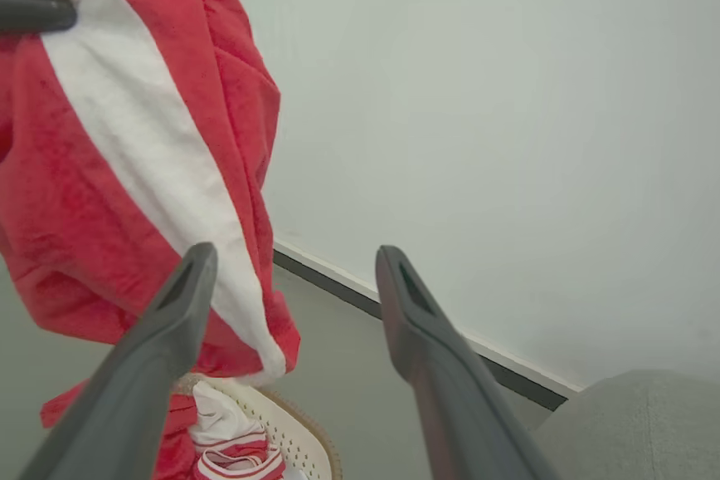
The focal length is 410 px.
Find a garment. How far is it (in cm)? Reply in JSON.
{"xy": [100, 122], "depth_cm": 13.1}
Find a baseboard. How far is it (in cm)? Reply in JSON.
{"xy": [532, 382], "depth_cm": 71.5}
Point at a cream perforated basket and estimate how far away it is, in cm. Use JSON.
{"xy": [292, 429], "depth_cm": 50.9}
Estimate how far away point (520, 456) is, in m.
0.059
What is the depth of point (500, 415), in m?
0.065
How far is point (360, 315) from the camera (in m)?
0.867
